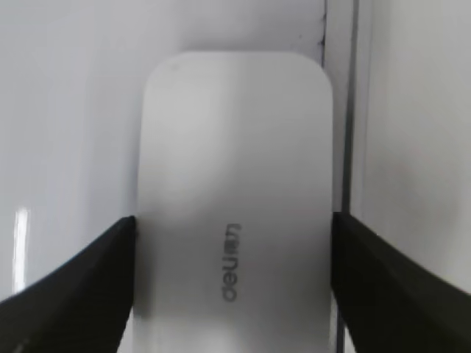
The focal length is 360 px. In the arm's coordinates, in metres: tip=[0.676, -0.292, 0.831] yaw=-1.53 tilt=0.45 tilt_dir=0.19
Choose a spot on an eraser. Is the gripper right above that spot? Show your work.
Eraser: at (236, 169)
Where the gripper would land: (233, 238)
Offset right in the image ~ 0.002 m
Offset up in the image ~ 0.023 m
Image right, in the arm's axes = (cos(yaw), sin(yaw)) = (cos(-1.53), sin(-1.53)) = (0.041, -0.999)
Image up, in the arm's axes = (-sin(yaw), cos(yaw)) = (0.999, 0.041)
Move = offset right * image right + offset up * image up = 0.002 * (0.041, -0.999) + 0.023 * (0.999, 0.041) = (0.023, -0.001) m
Goal = tip + move = (0.676, -0.292) + (0.023, -0.001) = (0.699, -0.293) m
Distance to move = sqrt(0.023**2 + (-0.001)**2) = 0.023 m
Lined up (within 0.02 m)? 0.023 >= 0.02, so no
